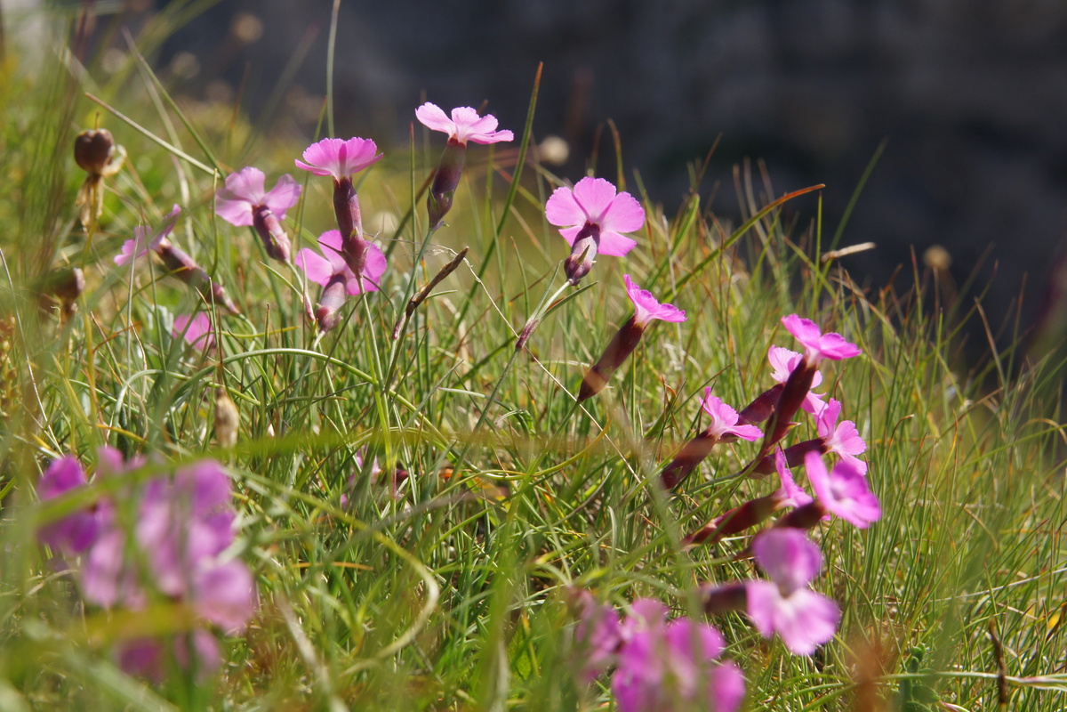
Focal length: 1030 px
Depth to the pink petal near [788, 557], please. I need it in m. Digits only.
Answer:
0.188
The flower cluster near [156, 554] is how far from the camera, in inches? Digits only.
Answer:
6.4
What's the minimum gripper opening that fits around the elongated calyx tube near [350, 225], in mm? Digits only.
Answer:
6
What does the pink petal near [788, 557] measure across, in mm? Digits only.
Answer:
13
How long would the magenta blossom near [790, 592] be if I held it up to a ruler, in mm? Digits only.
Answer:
24
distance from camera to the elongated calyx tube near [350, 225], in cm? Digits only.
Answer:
26.3
